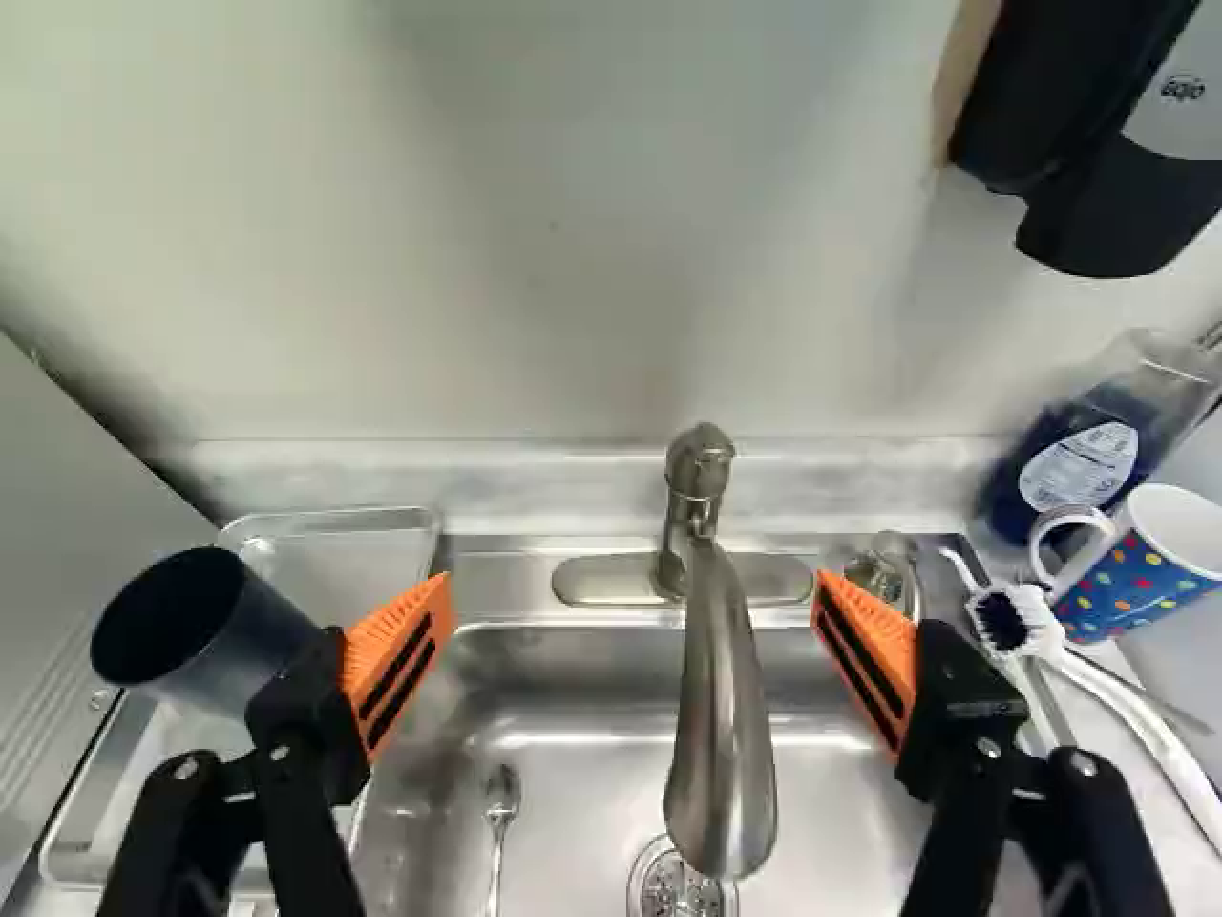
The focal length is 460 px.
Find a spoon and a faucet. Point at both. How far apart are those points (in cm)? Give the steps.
Spoon: pixel (503, 791), depth: about 50.9 cm
Faucet: pixel (718, 803), depth: about 19.2 cm
Gap in the image plane: about 28.0 cm
Depth gap = 50.9 - 19.2 = 31.7 cm
Distance = sqrt(gap in the image plane^2 + depth gap^2) = sqrt(28.0^2 + 31.7^2) = 42.3 cm
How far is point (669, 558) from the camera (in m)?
0.417
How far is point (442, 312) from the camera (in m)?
0.361
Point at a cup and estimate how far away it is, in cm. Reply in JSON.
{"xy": [1148, 562], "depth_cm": 33.0}
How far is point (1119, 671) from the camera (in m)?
0.402
